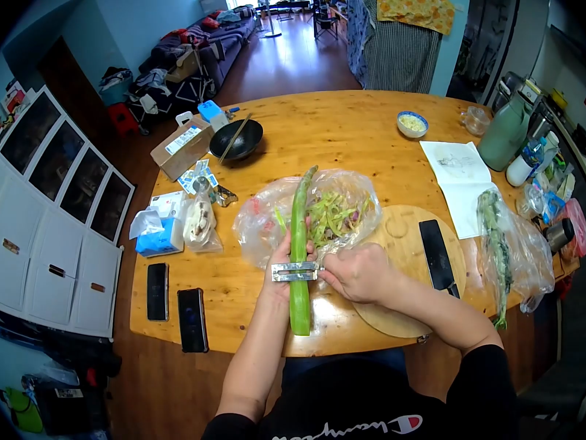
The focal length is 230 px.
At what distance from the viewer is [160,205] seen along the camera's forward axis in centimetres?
59.7

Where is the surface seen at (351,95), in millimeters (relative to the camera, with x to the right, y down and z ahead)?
(240, -517, 810)

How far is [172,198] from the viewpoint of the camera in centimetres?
60.2

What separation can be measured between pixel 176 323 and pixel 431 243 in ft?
2.23

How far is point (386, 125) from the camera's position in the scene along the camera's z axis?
0.70 metres

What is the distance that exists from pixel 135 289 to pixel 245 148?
567mm

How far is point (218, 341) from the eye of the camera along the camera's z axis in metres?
0.47

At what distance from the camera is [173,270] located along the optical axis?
55.5cm

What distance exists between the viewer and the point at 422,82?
1638 millimetres

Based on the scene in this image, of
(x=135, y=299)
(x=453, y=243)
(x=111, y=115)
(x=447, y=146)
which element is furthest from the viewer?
(x=111, y=115)

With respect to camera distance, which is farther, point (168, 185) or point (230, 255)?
point (168, 185)

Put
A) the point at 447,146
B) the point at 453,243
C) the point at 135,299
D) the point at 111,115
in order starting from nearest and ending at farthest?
the point at 453,243
the point at 135,299
the point at 447,146
the point at 111,115

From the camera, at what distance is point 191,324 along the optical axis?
476 mm

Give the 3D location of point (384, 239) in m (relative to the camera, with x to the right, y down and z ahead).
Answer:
(0.219, 0.047, 0.511)

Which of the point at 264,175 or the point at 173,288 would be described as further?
the point at 264,175

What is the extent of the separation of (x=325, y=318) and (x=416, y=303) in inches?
9.24

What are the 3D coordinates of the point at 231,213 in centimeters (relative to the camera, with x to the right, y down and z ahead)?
(-17.1, -1.8, 61.8)

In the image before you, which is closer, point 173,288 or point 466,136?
point 173,288

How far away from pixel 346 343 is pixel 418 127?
69.4cm

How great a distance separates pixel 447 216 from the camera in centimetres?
52.2

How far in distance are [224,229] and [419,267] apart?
0.51 meters

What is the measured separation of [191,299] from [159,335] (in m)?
0.16

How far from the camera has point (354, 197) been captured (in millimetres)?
545
